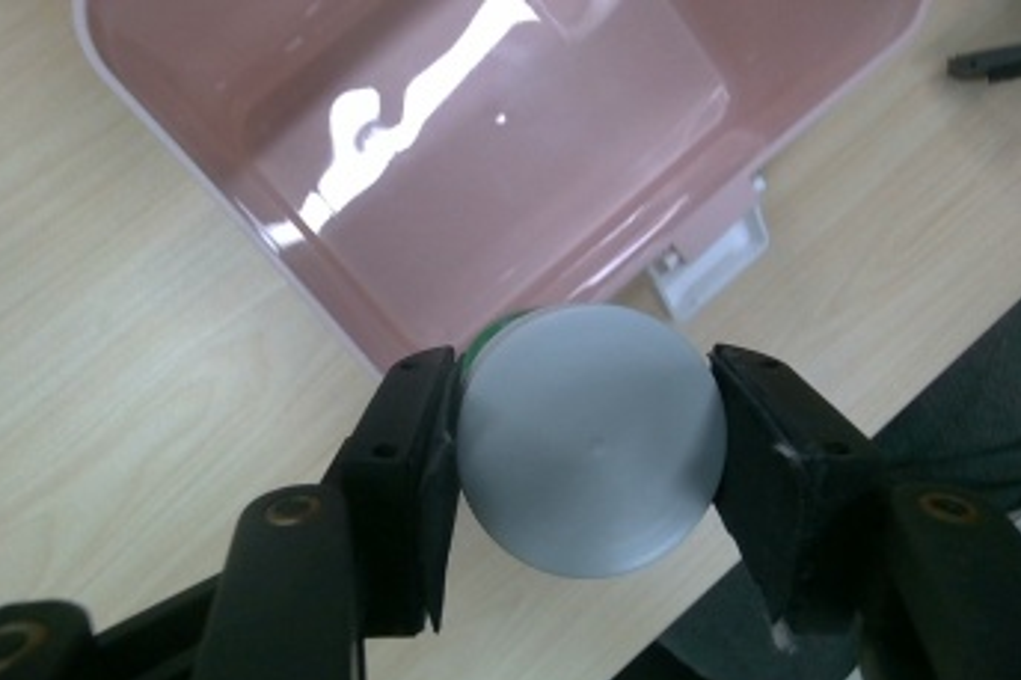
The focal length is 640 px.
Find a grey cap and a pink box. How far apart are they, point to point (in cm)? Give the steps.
Grey cap: at (586, 437), depth ≈ 8.8 cm
Pink box: at (517, 135), depth ≈ 30.7 cm
Difference across the image ≈ 11.7 cm
Depth difference = 30.7 - 8.8 = 21.9 cm
Total distance = √(difference across the image² + depth difference²) = √(11.7² + 21.9²) = 24.8 cm
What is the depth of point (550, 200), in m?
0.31
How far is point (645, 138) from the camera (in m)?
0.32
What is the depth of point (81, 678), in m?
0.06
